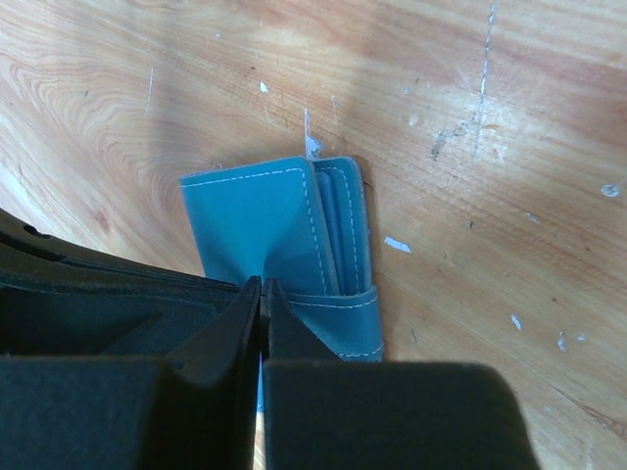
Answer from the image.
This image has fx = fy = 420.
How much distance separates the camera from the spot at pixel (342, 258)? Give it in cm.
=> 13.8 cm
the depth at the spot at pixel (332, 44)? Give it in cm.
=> 12.5 cm
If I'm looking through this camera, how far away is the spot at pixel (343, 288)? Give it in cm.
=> 14.1 cm
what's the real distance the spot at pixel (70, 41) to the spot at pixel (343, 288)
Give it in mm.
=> 201 mm
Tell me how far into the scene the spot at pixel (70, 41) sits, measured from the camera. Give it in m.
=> 0.216 m
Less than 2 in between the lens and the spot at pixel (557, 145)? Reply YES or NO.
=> NO
